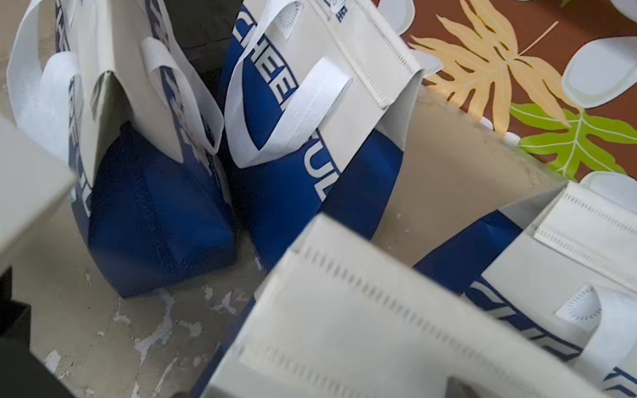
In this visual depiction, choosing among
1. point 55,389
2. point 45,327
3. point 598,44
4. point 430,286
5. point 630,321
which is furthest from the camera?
point 598,44

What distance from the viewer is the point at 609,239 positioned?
8.55 inches

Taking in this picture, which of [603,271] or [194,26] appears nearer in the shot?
[603,271]

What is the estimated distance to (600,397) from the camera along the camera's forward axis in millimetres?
101

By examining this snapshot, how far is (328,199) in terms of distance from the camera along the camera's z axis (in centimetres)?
29.4

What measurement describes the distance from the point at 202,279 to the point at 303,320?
34.4 centimetres

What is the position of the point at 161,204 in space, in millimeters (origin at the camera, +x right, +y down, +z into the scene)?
(-122, 3, 309)

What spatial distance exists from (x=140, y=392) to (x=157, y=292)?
8.5 cm

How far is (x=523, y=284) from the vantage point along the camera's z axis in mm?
253

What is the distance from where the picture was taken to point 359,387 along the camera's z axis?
9.5cm

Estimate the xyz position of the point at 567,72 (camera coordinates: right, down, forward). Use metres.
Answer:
(0.349, -0.166, 0.551)

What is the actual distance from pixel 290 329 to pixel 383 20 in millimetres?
202

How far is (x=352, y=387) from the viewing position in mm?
95

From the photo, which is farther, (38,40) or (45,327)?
(45,327)

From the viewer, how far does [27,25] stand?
267mm

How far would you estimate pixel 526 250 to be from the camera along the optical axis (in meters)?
0.241

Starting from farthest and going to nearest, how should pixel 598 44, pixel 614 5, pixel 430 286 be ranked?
pixel 598 44 → pixel 614 5 → pixel 430 286

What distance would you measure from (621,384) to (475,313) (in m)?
0.246

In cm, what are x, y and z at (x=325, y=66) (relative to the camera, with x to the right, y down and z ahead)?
(0.5, -8.2, 26.2)

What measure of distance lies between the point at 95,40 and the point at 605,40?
1.910 feet

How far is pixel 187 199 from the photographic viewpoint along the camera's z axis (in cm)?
30.4

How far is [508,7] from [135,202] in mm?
536
